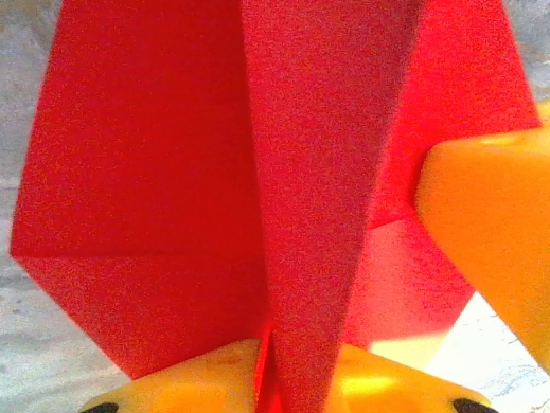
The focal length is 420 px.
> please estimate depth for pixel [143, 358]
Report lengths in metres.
The camera is separated from pixel [143, 358] by 0.09 metres.
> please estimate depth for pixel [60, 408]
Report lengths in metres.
The camera is separated from pixel [60, 408] by 0.08 metres.
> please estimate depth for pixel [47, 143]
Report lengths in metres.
The camera is separated from pixel [47, 143] by 0.07 metres.
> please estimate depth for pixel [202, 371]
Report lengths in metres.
The camera is separated from pixel [202, 371] by 0.07 metres.
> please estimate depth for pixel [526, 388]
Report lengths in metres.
The camera is separated from pixel [526, 388] by 0.17 metres.
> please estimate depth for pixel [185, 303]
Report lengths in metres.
The camera is separated from pixel [185, 303] by 0.08 metres.
